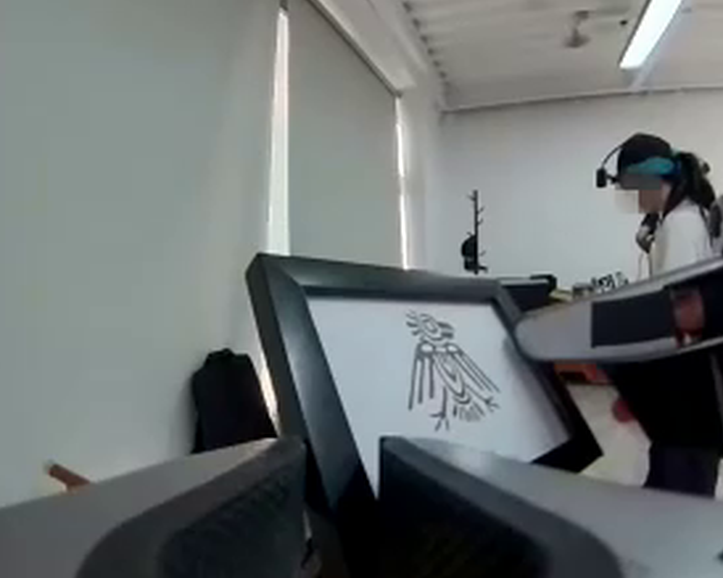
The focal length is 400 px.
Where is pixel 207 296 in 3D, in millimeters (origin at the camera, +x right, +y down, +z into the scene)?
(-529, 34, 1315)

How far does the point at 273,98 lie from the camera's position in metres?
1.623

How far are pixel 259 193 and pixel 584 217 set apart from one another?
334.9 centimetres

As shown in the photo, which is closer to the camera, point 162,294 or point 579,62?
point 162,294

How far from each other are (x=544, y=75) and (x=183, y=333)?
3.989 meters

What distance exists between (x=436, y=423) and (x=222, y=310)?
136.1cm

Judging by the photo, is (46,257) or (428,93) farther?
(428,93)

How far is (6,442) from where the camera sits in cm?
67.7

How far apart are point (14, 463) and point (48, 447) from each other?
0.307 feet

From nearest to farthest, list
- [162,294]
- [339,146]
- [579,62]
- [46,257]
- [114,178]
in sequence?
1. [46,257]
2. [114,178]
3. [162,294]
4. [339,146]
5. [579,62]

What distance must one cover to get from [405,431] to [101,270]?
1.062 m

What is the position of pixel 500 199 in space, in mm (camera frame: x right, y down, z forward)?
(1426, -901, 3899)

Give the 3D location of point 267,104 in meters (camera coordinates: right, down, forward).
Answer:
(-0.409, -0.805, 1.592)

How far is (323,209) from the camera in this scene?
6.727 feet

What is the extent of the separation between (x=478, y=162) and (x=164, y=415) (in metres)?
3.781

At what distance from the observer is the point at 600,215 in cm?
357.2

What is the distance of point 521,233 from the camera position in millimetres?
3834

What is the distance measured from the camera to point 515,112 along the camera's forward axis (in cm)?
382.0

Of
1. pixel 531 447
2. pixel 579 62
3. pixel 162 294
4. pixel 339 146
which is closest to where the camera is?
pixel 531 447

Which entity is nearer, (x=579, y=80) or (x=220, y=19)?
(x=220, y=19)

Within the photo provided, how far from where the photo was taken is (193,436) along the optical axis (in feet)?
4.119

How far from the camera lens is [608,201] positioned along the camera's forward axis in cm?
354.5

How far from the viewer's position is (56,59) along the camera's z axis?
0.731 metres
